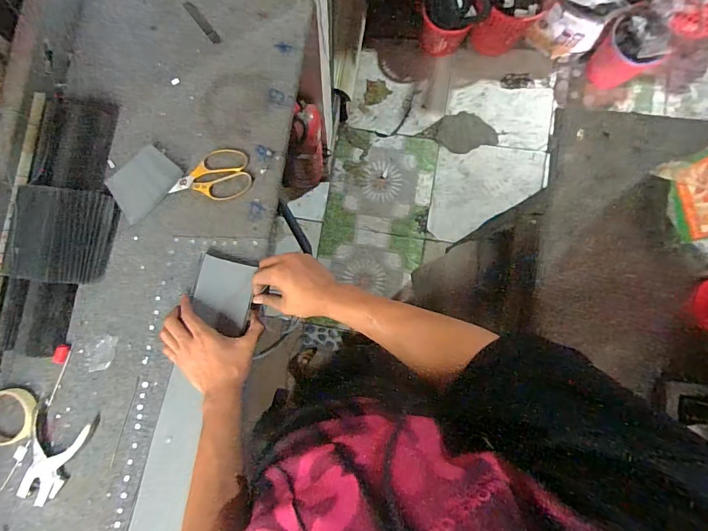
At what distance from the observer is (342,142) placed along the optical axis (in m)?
1.582

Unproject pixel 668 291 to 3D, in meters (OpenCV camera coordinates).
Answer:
(0.383, 0.032, 0.551)

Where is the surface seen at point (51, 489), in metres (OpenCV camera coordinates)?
(-0.492, 0.363, 0.605)

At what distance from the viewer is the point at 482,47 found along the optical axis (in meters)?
1.553

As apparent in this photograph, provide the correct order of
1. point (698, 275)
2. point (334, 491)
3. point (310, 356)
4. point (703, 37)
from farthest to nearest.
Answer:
point (703, 37) > point (310, 356) > point (698, 275) > point (334, 491)

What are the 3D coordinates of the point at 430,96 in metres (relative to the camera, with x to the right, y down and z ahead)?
(0.284, -0.653, 1.608)

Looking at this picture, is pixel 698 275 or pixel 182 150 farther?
pixel 182 150

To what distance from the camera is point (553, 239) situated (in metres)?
0.581

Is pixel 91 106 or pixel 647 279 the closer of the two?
pixel 647 279

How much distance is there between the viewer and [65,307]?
627 millimetres

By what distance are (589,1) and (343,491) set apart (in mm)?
1700

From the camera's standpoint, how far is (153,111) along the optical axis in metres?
0.651

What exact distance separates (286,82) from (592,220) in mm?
499

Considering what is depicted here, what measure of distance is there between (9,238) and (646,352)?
0.919 metres

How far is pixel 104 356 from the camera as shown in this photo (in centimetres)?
62.6

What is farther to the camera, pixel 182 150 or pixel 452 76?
pixel 452 76

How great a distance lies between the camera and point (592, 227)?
57.9 cm

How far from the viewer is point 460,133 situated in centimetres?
159.8

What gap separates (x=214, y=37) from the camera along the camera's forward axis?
676 mm

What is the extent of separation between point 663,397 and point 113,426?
0.769m

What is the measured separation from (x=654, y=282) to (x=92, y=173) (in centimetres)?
83.9

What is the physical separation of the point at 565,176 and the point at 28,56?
830mm

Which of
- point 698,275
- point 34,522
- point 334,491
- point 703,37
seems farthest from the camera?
point 703,37
